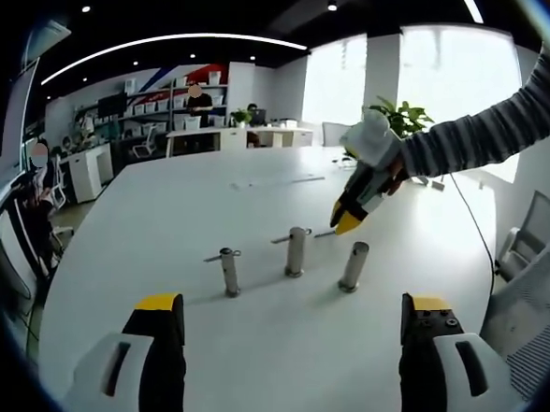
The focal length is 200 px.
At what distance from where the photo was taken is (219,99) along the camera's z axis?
15.073 feet

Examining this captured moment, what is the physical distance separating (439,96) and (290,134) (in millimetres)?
2525

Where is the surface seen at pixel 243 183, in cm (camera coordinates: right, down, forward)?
(-9.0, -6.4, 55.9)

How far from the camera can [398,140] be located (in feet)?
0.775

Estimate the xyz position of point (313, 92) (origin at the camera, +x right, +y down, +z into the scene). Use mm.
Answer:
(812, -2486, 3773)

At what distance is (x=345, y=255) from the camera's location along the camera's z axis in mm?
282

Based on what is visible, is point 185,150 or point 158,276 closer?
point 158,276

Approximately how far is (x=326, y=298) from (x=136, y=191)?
58.4 centimetres

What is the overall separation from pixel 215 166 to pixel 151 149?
140.54 inches

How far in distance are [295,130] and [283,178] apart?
9.653 feet

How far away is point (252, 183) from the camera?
56.2 cm

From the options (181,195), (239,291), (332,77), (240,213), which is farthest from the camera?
(332,77)

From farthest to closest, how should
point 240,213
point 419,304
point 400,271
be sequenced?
1. point 240,213
2. point 400,271
3. point 419,304

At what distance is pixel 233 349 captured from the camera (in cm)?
14.7

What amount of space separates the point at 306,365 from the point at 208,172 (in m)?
0.643

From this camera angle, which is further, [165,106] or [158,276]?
[165,106]

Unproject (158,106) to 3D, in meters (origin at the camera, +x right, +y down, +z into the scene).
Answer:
(-2.924, -2.452, 3.844)

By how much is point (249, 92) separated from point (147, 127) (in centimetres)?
290.2

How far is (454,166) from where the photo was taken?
198 millimetres

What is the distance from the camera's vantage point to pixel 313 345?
0.504ft

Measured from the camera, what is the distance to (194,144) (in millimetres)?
3606

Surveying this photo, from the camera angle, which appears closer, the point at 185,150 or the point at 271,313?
the point at 271,313

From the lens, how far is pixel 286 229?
348 mm
